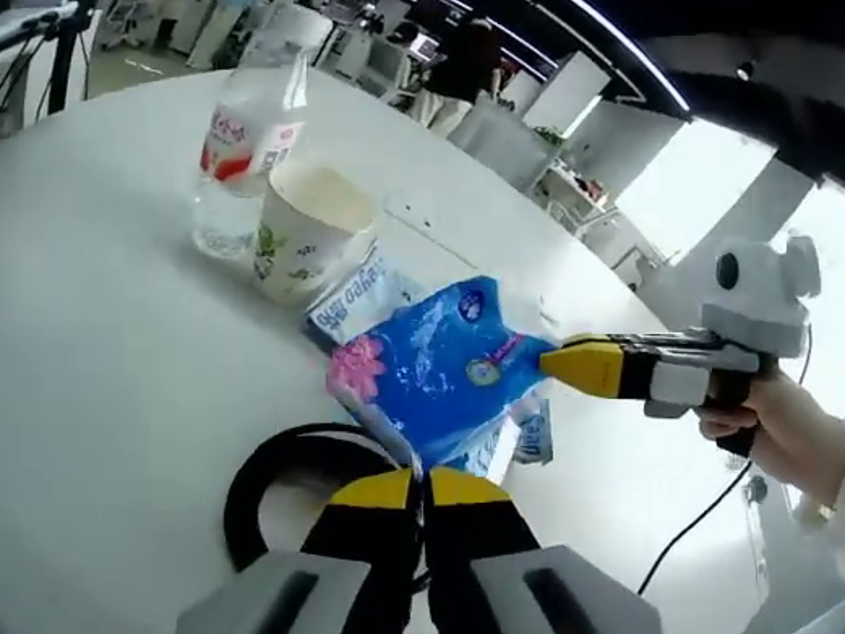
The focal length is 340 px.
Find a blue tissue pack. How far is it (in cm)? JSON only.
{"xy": [440, 370], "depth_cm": 15.2}
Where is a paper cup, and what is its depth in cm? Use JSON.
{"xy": [315, 224], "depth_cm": 17.8}
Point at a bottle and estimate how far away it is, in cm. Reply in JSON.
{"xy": [257, 125], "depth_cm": 15.5}
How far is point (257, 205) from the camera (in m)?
0.20
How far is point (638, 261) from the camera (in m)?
2.56
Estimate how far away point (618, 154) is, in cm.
397.4
